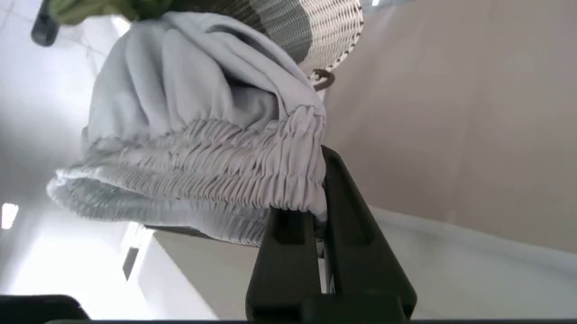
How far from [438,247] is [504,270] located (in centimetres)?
16.0

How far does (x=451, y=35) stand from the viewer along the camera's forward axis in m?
0.92

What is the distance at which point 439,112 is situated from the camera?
89.1 centimetres

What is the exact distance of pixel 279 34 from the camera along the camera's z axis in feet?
2.72

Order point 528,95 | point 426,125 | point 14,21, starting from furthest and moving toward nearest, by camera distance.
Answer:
1. point 426,125
2. point 528,95
3. point 14,21

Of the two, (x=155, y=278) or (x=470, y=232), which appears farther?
(x=470, y=232)

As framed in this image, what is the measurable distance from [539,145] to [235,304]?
2.625ft

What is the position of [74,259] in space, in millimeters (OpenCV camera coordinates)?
(-561, 255, 767)

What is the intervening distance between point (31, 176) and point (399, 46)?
116.6 cm

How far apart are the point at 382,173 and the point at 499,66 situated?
44.6 cm

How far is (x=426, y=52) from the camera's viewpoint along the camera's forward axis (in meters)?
0.96

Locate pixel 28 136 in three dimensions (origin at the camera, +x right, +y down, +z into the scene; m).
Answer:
(-0.609, -0.065, 0.683)

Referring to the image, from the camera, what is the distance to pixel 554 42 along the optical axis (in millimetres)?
741

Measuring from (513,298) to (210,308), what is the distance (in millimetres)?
727

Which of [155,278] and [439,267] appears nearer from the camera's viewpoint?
[155,278]

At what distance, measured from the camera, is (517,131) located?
750 mm

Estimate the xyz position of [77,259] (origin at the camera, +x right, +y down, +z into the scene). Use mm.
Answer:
(-557, 256, 771)

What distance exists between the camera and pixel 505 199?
0.73 m

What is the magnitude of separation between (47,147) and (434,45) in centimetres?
115.3

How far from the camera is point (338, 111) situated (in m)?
1.15

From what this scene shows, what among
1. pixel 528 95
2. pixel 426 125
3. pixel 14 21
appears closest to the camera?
pixel 14 21

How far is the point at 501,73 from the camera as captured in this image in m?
0.80
